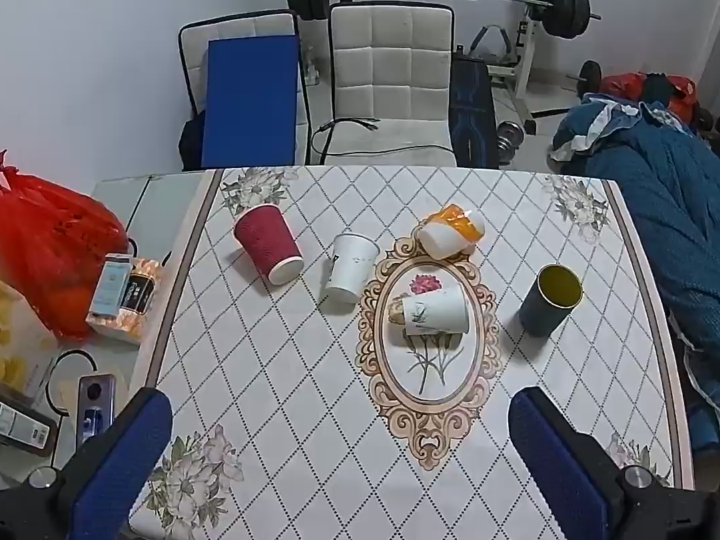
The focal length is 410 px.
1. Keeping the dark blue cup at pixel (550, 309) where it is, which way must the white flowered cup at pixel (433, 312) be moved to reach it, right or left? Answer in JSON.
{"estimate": "right"}
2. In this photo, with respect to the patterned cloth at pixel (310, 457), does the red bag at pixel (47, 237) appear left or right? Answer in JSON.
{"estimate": "left"}
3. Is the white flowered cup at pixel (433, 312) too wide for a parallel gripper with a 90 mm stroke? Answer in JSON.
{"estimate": false}
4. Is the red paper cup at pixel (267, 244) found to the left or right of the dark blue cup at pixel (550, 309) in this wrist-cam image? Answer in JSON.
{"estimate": "left"}
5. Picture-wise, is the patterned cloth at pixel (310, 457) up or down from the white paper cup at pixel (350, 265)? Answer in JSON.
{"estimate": "down"}
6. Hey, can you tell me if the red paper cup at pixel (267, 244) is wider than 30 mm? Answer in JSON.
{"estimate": true}
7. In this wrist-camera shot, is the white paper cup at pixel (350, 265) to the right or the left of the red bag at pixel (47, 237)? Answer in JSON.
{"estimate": "right"}
